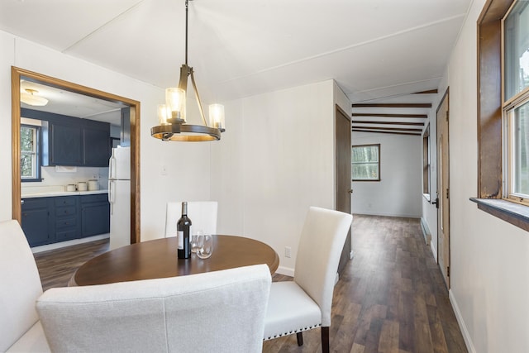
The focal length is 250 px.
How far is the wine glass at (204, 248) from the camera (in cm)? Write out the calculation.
Edges: (206, 234), (203, 259)
True size ~ 15.3 cm
Apparent size = sqrt((206 - 203)**2 + (259 - 234)**2) = 25 px
Distance = focal length * true size / apparent size = 250 * 15.3 / 25 = 153.0 cm
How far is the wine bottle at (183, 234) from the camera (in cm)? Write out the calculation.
Edges: (184, 201), (184, 259)
True size ~ 34.9 cm
Apparent size = 259 - 201 = 58 px
Distance = focal length * true size / apparent size = 250 * 34.9 / 58 = 150.4 cm
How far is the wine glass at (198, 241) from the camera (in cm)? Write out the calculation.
Edges: (197, 230), (195, 253)
True size ~ 13.9 cm
Apparent size = sqrt((197 - 195)**2 + (253 - 230)**2) = 23 px
Distance = focal length * true size / apparent size = 250 * 13.9 / 23 = 151.1 cm
